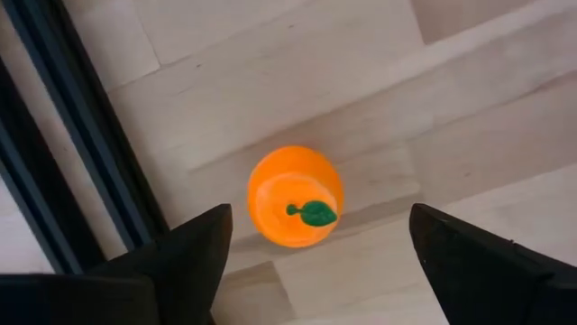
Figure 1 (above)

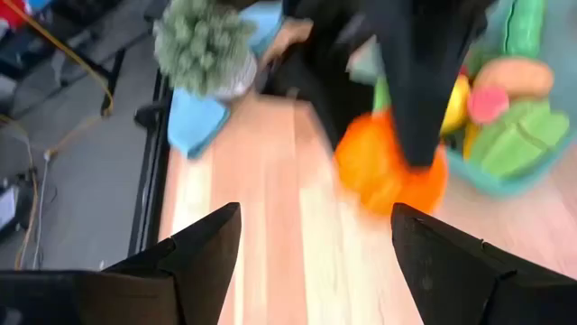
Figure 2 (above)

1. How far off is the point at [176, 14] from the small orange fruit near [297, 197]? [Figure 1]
11.6 cm
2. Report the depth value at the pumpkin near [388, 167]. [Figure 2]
11.2 cm
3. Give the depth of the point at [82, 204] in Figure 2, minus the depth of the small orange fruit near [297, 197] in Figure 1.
200.5 cm
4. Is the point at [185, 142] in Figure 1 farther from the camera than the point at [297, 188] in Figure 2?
no
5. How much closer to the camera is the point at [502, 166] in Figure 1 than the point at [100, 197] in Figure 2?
188.7 cm
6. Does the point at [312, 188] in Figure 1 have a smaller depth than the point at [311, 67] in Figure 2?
yes
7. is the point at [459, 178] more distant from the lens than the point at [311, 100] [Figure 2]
yes
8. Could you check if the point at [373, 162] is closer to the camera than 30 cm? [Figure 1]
yes
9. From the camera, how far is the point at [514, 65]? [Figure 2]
24.9 cm
